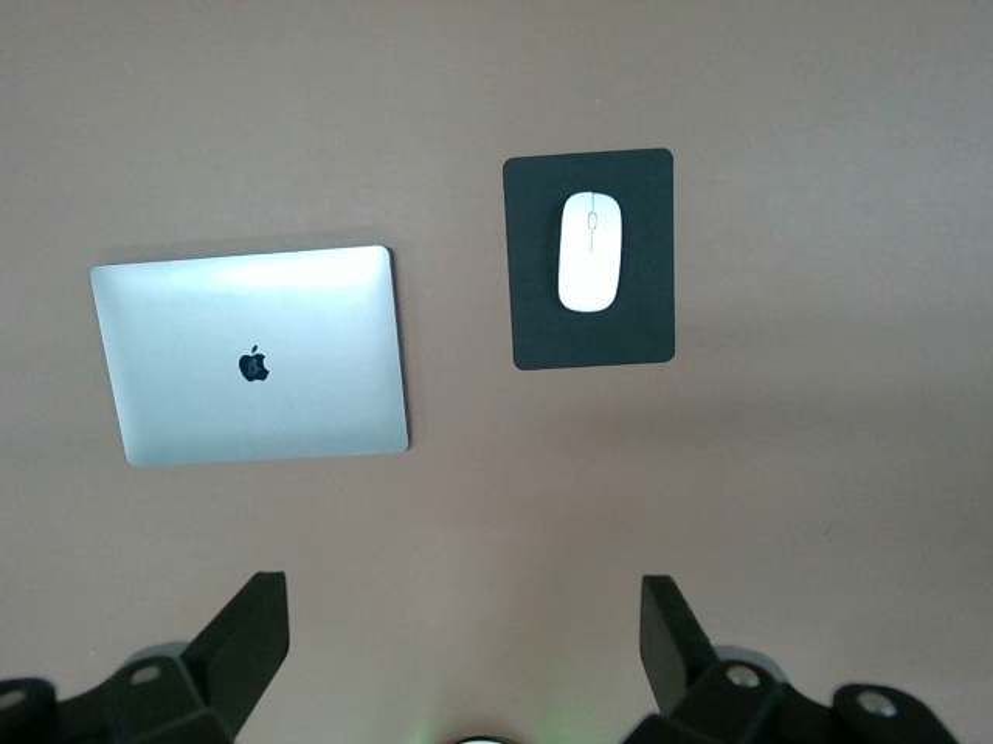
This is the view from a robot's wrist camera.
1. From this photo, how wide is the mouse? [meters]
0.056
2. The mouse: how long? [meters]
0.113
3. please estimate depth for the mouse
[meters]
0.566
